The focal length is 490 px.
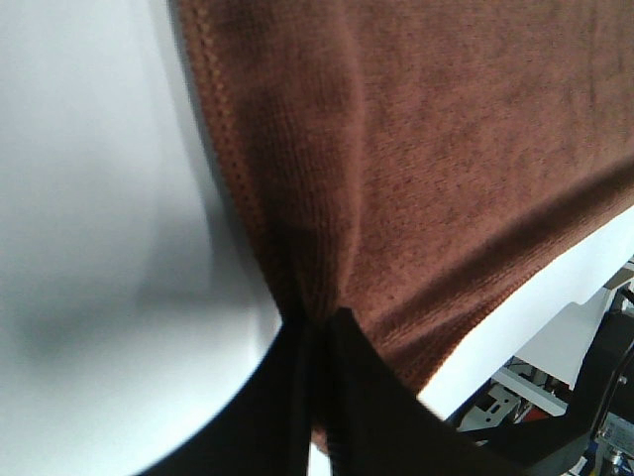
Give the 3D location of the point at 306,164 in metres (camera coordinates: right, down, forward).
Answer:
(-0.002, -0.012, 0.113)

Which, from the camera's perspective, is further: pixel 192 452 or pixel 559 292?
pixel 559 292

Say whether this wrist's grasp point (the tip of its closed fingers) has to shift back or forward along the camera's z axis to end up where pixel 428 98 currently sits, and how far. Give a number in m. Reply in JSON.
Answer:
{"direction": "forward", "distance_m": 0.024}

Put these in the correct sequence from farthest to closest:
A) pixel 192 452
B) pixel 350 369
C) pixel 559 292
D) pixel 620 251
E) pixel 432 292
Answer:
pixel 620 251 → pixel 559 292 → pixel 432 292 → pixel 350 369 → pixel 192 452

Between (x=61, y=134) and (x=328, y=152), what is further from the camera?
(x=328, y=152)

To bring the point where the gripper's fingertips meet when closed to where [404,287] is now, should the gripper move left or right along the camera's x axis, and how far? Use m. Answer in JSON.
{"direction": "right", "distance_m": 0.030}

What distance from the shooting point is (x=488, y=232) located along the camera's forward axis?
19.7 centimetres

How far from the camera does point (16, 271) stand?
0.281 feet

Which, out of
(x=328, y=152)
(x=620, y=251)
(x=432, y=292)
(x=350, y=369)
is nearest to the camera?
(x=350, y=369)

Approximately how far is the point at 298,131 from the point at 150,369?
6.4 cm

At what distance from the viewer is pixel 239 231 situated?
11.7 centimetres

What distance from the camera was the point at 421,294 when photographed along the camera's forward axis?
0.174 m

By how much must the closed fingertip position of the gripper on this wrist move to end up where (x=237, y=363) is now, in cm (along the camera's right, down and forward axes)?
(-2.1, 0.8, 1.1)

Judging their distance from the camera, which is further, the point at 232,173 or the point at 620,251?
the point at 620,251

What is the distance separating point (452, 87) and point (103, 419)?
5.10 inches

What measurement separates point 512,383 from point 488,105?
2169mm

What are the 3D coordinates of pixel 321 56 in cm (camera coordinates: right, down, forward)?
(0.1, -3.5, 10.8)

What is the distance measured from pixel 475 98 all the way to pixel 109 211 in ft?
0.395

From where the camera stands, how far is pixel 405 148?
5.68 inches

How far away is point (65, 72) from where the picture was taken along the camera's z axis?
81 mm

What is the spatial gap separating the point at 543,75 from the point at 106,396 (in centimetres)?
18.1

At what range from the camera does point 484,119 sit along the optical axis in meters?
0.169

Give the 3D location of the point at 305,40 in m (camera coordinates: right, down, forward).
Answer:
(-0.002, -0.038, 0.105)

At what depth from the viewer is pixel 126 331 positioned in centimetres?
10.5

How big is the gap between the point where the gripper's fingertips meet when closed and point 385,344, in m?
0.053

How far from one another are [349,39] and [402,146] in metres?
0.039

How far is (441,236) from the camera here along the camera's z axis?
0.172 meters
